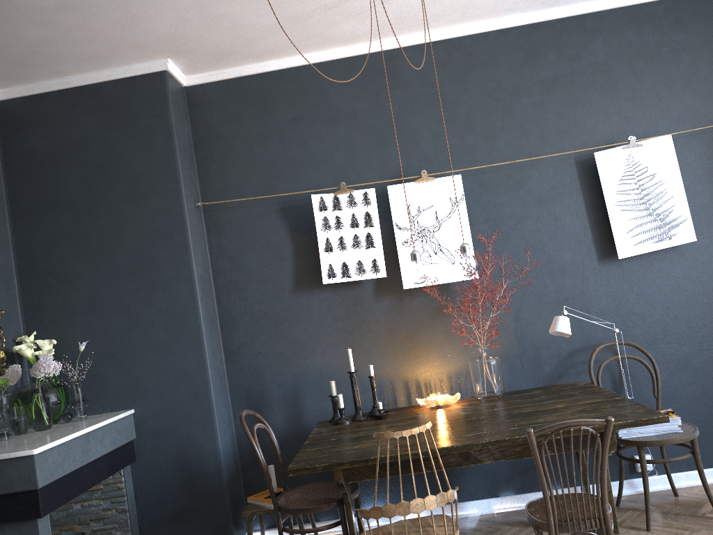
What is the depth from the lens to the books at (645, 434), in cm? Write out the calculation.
Edge pixels: (617, 431), (682, 431)
Actual size parallel to the image plane ≈ 35.5 cm
Size in pixels = 682 − 617 = 65 px
Focal length ≈ 620 px
Depth = focal length × actual size / size in pixels = 620 × 35.5 / 65 = 338.6 cm
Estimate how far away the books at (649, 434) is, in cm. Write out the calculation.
Edge pixels: (616, 432), (682, 432)
Actual size parallel to the image plane ≈ 35.9 cm
Size in pixels = 682 − 616 = 66 px
Depth = focal length × actual size / size in pixels = 620 × 35.9 / 66 = 337.2 cm
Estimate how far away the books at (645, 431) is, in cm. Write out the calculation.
Edge pixels: (618, 434), (680, 428)
Actual size parallel to the image plane ≈ 34.3 cm
Size in pixels = √((680 − 618)² + (434 − 428)²) = 62 px
Depth = focal length × actual size / size in pixels = 620 × 34.3 / 62 = 343.0 cm
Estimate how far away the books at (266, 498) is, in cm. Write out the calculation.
Edge pixels: (247, 498), (282, 491)
Actual size parallel to the image plane ≈ 21.4 cm
Size in pixels = √((282 − 247)² + (498 − 491)²) = 36 px
Depth = focal length × actual size / size in pixels = 620 × 21.4 / 36 = 368.6 cm
